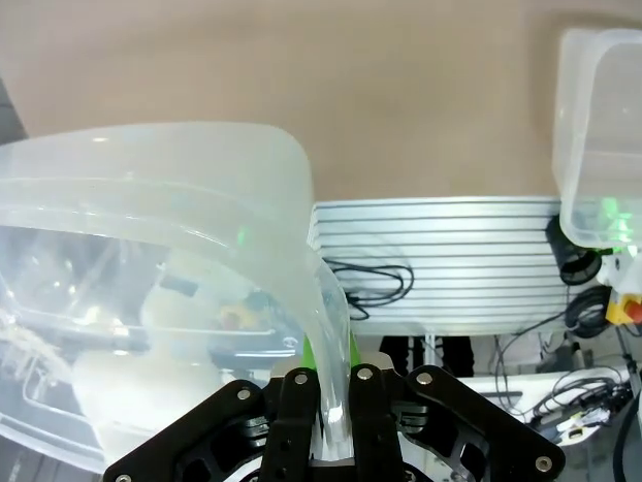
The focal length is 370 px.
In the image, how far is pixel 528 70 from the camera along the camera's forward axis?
0.960 feet

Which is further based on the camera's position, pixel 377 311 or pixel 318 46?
pixel 377 311

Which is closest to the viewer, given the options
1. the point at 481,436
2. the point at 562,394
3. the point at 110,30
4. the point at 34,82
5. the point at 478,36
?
the point at 481,436

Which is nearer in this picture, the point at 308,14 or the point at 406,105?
the point at 308,14

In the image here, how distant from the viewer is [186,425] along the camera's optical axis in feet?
0.287

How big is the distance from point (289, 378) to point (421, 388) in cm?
3.9

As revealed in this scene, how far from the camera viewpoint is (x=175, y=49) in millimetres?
331

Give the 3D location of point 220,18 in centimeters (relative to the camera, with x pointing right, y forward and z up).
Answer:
(-9.6, 30.6, 21.4)

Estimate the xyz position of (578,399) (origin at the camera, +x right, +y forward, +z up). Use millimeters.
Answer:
(681, 756, -414)

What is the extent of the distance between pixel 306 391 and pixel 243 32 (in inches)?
12.99

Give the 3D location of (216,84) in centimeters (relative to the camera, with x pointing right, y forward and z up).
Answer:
(-10.9, 35.6, 16.4)

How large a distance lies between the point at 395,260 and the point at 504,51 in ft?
1.488

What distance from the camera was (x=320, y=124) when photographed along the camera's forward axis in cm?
37.5

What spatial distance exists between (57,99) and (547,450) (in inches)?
22.21

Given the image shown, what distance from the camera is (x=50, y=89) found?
0.371 m

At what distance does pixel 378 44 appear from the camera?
30.8cm

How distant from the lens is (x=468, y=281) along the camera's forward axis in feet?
2.278

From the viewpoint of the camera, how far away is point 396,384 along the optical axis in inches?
4.21

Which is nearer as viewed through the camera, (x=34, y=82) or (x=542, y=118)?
(x=542, y=118)

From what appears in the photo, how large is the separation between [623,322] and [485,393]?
0.366 metres

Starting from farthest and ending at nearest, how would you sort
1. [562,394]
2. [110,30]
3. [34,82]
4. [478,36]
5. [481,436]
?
1. [562,394]
2. [34,82]
3. [110,30]
4. [478,36]
5. [481,436]

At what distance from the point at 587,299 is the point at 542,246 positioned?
20.8cm

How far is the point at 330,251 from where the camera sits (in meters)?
0.688
